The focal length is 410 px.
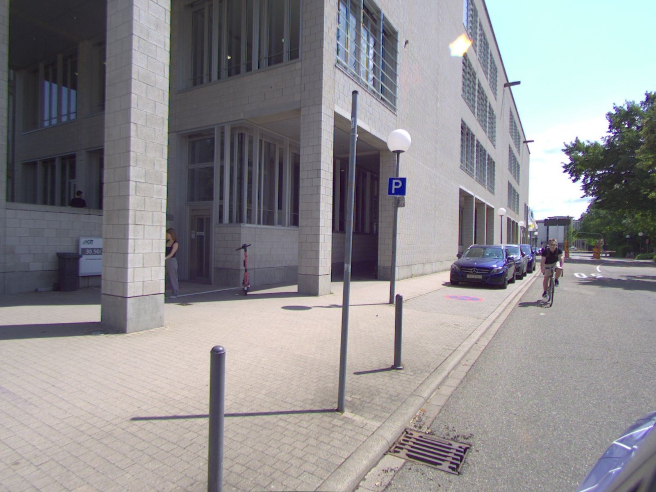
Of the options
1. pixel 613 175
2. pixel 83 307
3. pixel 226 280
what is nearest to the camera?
pixel 83 307

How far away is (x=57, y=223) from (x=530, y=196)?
8397 centimetres

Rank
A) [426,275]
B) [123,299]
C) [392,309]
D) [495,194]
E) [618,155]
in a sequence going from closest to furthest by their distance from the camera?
[123,299]
[392,309]
[426,275]
[495,194]
[618,155]

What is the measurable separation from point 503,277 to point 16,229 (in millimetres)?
14035

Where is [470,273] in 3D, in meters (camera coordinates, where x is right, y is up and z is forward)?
(4.83, -0.91, 14.22)

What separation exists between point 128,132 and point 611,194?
5196 cm

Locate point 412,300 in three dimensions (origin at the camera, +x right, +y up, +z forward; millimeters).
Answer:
(2058, -1291, 10209)

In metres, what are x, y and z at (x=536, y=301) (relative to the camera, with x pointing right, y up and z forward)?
(5.52, -1.41, 11.24)

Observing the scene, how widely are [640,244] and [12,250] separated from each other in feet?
322

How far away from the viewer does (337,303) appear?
911 centimetres

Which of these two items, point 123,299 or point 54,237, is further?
point 54,237

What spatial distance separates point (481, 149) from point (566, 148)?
2156cm

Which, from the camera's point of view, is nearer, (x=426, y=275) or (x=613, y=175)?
(x=426, y=275)

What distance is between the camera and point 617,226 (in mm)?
80847

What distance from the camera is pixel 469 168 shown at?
27.7m

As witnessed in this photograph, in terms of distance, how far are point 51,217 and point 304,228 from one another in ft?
20.8

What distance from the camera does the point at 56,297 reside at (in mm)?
8541

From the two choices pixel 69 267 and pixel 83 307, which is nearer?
pixel 83 307

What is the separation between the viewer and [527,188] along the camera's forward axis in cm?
7182

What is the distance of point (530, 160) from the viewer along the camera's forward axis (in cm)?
7868

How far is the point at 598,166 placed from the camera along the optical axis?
4857cm

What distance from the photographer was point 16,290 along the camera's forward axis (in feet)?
29.6

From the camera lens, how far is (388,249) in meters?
15.3
